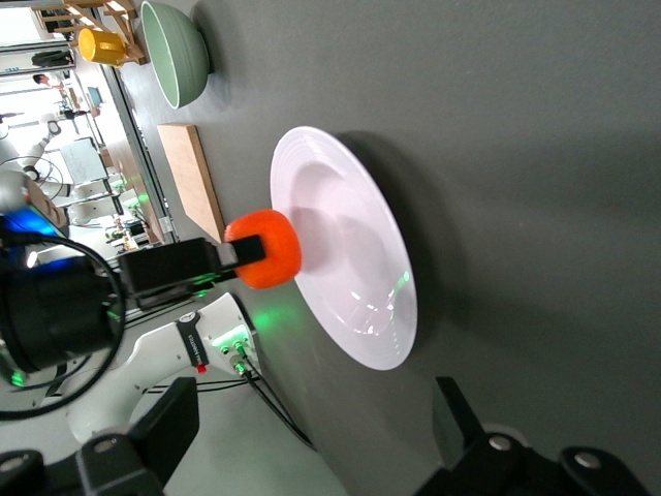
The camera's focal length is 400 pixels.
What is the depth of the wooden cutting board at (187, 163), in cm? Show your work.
True size ≈ 24.2 cm
Edges: (175, 124), (210, 236)
Size in the image = √((210 − 175)² + (236 − 124)²) = 117 px
Distance from the camera = focal length × true size / size in the image = 400 × 24.2 / 117 = 82.7 cm
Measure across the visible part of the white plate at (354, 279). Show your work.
True size ≈ 20.5 cm
Edges: (304, 127), (385, 369)
Size in the image = √((385 − 304)² + (369 − 127)²) = 255 px
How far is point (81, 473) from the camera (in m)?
0.096
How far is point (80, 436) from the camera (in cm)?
73.0
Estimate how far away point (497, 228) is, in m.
0.230
